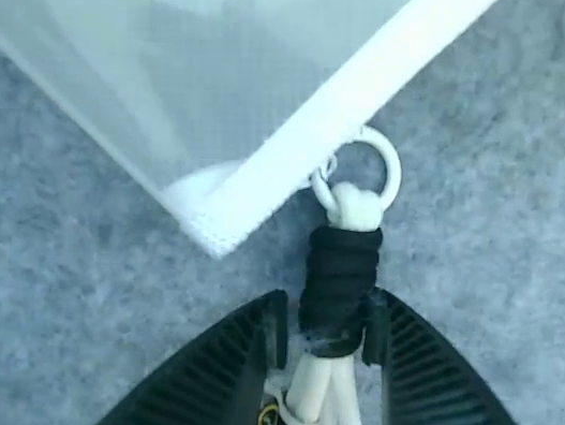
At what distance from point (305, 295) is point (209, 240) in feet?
0.10

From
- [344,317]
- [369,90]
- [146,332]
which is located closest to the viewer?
[369,90]

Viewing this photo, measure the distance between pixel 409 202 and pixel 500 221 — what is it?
24 mm

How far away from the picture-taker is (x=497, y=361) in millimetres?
131

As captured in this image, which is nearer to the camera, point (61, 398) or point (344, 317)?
point (344, 317)

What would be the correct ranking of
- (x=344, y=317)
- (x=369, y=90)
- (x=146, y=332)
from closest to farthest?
(x=369, y=90)
(x=344, y=317)
(x=146, y=332)

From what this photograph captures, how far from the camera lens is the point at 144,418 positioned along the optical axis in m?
0.08

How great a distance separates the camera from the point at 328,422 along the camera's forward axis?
0.376 feet

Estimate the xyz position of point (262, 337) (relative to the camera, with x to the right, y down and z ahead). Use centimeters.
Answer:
(-0.5, 2.9, 11.2)

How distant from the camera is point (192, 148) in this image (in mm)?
122

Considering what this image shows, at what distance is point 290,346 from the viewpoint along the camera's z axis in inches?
5.00

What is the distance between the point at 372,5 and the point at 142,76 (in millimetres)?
57

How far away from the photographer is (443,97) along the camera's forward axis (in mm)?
114

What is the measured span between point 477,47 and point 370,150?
34mm

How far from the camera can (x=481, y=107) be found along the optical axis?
114mm

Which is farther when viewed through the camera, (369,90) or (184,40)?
(184,40)

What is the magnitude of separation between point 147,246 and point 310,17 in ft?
0.23

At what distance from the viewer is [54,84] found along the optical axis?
120 millimetres

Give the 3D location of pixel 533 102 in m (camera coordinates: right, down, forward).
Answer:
(0.060, -0.027, 0.113)

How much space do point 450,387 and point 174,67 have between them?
0.304 feet

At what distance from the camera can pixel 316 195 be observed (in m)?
0.12

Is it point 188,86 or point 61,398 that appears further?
point 61,398

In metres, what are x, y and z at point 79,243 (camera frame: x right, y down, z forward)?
(-0.052, 0.008, 0.131)
